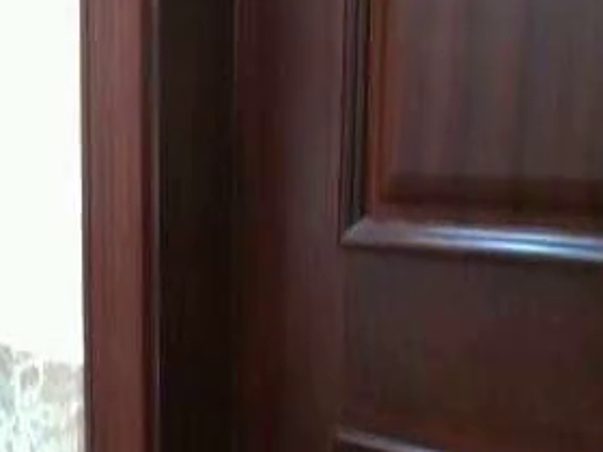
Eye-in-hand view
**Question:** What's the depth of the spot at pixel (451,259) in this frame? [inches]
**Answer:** ~20.5 inches.

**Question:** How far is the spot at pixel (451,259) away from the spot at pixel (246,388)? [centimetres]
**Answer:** ~21.8 centimetres.

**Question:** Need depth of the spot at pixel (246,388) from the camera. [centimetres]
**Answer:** ~63.4 centimetres.

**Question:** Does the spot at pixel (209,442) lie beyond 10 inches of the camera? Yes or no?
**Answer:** Yes.

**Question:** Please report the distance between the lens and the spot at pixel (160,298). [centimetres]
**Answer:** ~56.3 centimetres.

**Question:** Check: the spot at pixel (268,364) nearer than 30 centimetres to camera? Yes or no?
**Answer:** No.

